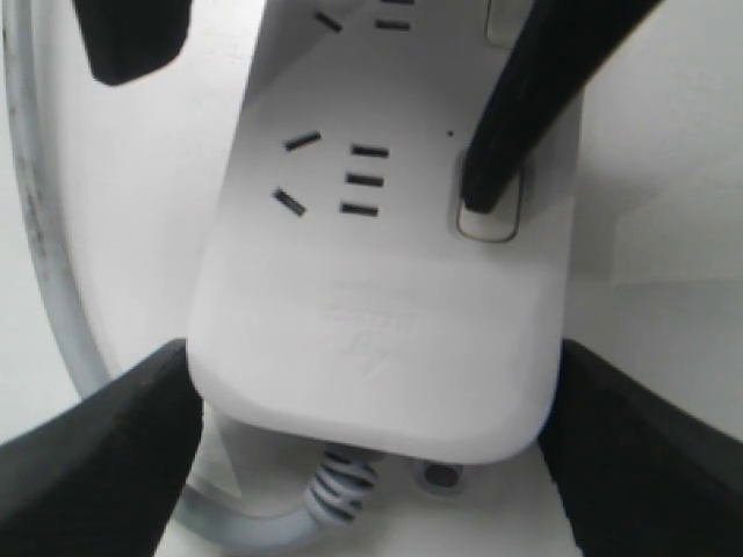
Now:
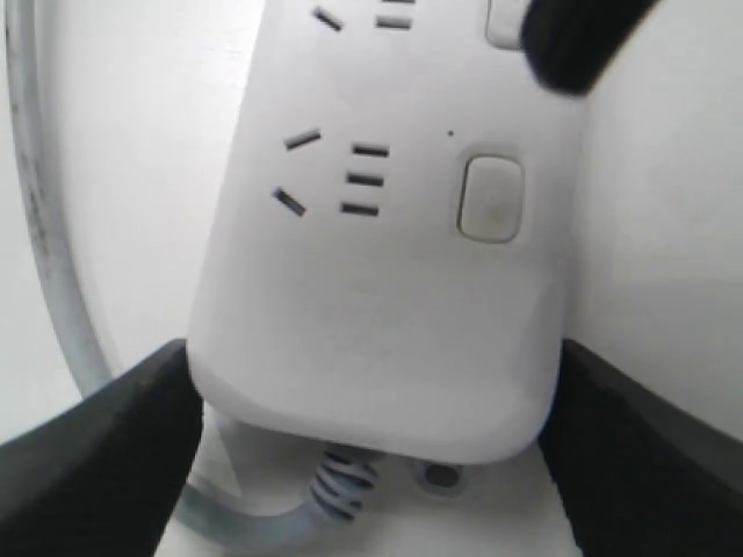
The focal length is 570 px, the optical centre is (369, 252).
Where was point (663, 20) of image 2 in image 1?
[658, 24]
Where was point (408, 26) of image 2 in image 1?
[407, 26]
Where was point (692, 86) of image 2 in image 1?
[687, 89]
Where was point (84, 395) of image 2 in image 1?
[82, 396]
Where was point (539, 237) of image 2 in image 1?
[538, 238]
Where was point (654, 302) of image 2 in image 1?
[650, 302]
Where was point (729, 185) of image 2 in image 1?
[724, 186]
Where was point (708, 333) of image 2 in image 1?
[704, 333]
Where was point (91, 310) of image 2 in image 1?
[89, 312]
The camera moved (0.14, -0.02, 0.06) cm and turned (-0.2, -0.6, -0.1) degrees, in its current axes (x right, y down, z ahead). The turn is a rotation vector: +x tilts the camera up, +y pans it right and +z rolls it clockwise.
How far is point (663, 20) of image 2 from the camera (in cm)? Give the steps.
Match in image 1: (658, 24)
Lens distortion: small
Without the rotation = (658, 24) rotated by (0.2, 0.6, 0.1) degrees = (666, 21)
Parallax in x = 666 - 663 = 3 px, too small to triangulate
Depth ≈ 14.9 cm
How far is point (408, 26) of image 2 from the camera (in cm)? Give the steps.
Match in image 1: (407, 26)
Lens distortion: small
Without the rotation = (407, 26) rotated by (0.2, 0.6, 0.1) degrees = (413, 24)
Parallax in x = 413 - 408 = 5 px, too small to triangulate
Depth ≈ 11.9 cm
